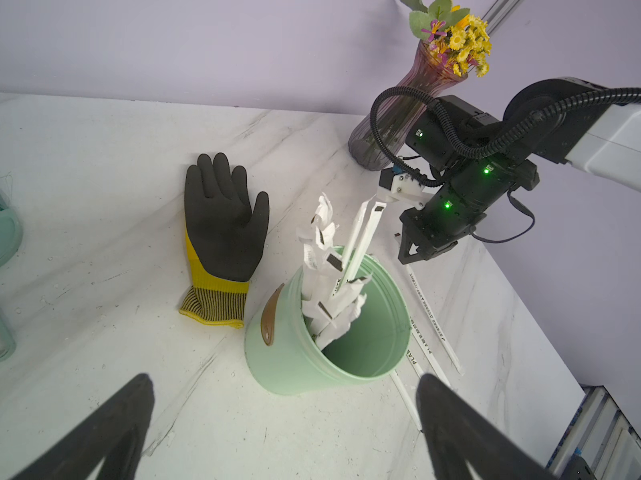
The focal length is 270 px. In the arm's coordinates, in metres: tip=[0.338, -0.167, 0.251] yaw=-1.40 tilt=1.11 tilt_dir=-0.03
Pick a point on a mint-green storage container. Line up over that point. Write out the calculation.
Mint-green storage container: pixel (291, 367)
Spot straight below the gripper: (202, 417)
Offset right in the picture ≈ 0.054 m
Offset up in the picture ≈ 0.030 m
Picture right, in the arm's axes = (cos(yaw), sin(yaw)) = (cos(-1.40), sin(-1.40)) = (0.170, -0.985)
Picture up, in the arm's axes = (-sin(yaw), cos(yaw)) = (0.985, 0.170)
Move = offset right · picture right + offset up · picture up = 0.054 · (0.170, -0.985) + 0.030 · (0.985, 0.170) = (0.039, -0.048) m
Goal = tip + move = (0.338, -0.167) + (0.039, -0.048) = (0.377, -0.215) m
Length of the move = √(0.039² + (-0.048)²) = 0.062 m
Lined up before moving (within 0.02 m)? 0.062 ≥ 0.02, so no
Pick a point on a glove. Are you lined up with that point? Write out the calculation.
Glove: pixel (226, 231)
Spot straight below the gripper: (202, 417)
Offset right in the picture ≈ -0.006 m (measured in the arm's xy plane; from this camera angle, the point appears right of the landing spot)
Offset up in the picture ≈ 0.199 m
Picture right, in the arm's axes = (cos(yaw), sin(yaw)) = (cos(-1.40), sin(-1.40)) = (0.170, -0.985)
Picture up, in the arm's axes = (-sin(yaw), cos(yaw)) = (0.985, 0.170)
Move = offset right · picture right + offset up · picture up = -0.006 · (0.170, -0.985) + 0.199 · (0.985, 0.170) = (0.195, 0.040) m
Goal = tip + move = (0.338, -0.167) + (0.195, 0.040) = (0.533, -0.127) m
Length of the move = √(0.195² + 0.040²) = 0.199 m
Lined up (within 0.02 m)? 0.199 ≥ 0.02, so no
